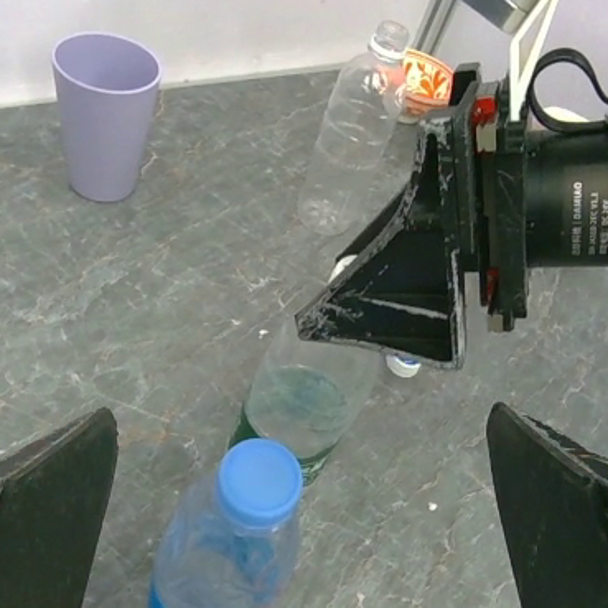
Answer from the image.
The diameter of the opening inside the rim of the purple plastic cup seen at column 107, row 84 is 8.0 centimeters.
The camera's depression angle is 46 degrees.
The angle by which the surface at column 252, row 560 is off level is 80 degrees.
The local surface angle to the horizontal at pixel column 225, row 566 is 82 degrees.
